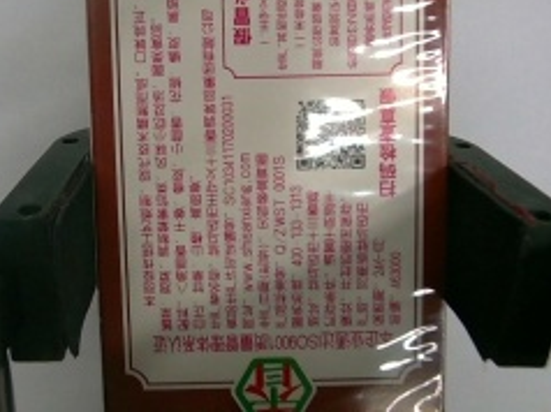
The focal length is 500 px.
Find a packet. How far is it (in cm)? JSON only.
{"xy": [265, 144], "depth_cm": 7.6}
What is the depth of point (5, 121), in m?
0.138
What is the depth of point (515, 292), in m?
0.066
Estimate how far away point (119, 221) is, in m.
0.078
